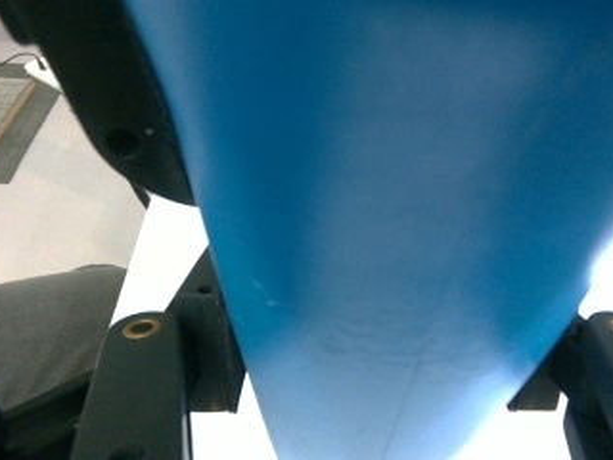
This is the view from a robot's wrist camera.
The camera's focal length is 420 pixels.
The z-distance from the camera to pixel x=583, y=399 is 0.068 meters.
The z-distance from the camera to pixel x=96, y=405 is 0.054 meters.
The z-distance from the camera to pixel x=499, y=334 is 0.058 meters.
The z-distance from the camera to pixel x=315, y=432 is 0.083 meters.
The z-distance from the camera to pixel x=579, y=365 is 0.069 meters.
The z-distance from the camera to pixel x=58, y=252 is 1.107 meters.
